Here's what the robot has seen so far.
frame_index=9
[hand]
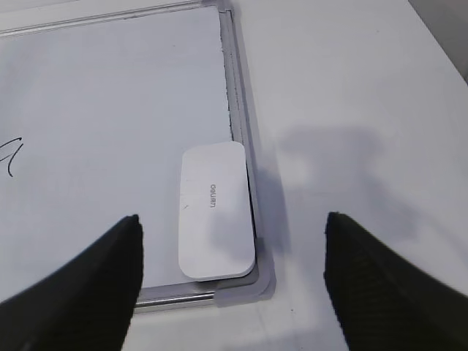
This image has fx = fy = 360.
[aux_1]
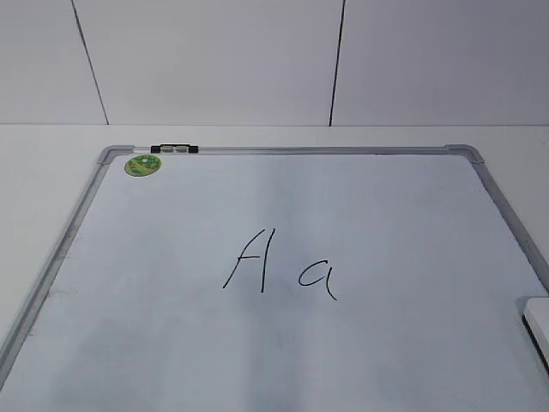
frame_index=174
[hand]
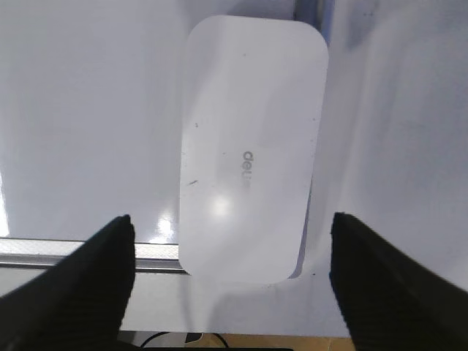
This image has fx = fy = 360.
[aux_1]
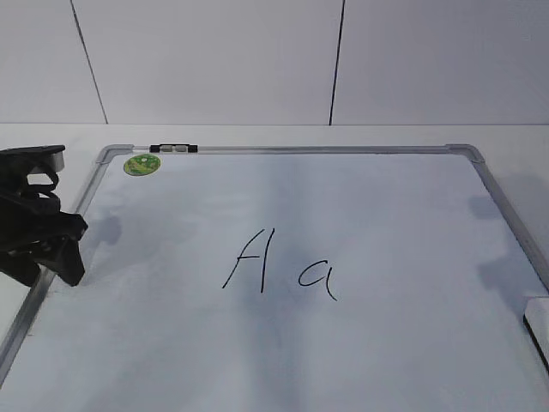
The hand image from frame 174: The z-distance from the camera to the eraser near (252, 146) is 6 inches.
